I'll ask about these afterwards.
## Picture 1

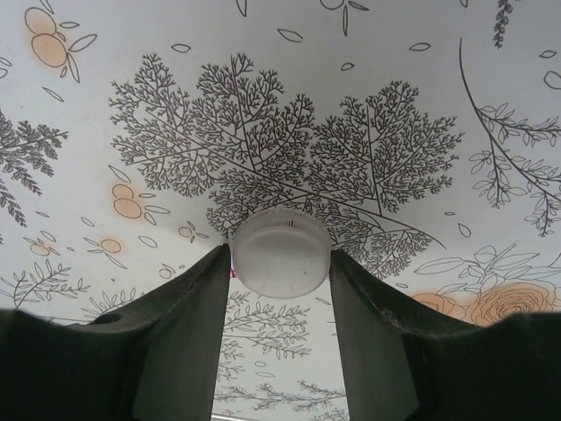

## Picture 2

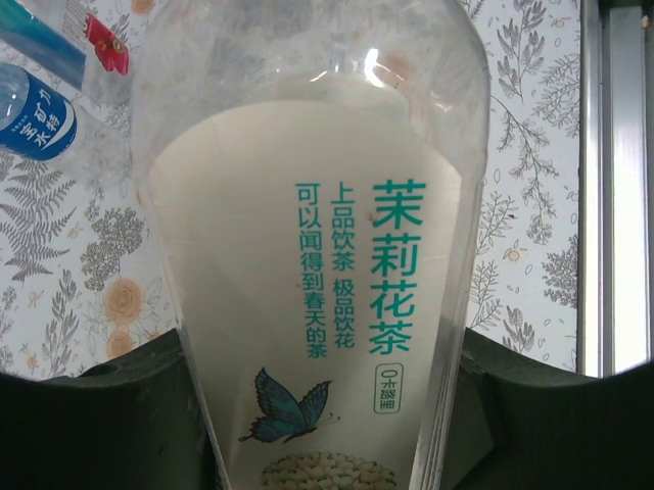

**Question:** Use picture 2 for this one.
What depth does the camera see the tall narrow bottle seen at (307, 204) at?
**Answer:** 5.3 cm

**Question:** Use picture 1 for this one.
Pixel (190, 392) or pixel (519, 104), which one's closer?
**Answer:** Pixel (190, 392)

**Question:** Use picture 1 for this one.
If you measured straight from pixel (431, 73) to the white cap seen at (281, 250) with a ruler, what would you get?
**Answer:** 7.8 cm

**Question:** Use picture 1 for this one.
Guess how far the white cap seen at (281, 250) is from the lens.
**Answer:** 13.5 cm

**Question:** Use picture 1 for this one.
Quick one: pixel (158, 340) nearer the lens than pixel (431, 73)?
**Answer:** Yes

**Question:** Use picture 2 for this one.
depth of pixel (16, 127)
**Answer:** 28.6 cm

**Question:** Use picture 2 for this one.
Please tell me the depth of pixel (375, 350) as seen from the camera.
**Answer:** 6.3 cm

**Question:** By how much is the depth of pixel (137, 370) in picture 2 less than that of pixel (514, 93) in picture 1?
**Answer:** 3.4 cm

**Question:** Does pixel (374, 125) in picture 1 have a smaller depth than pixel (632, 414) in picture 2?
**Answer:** No

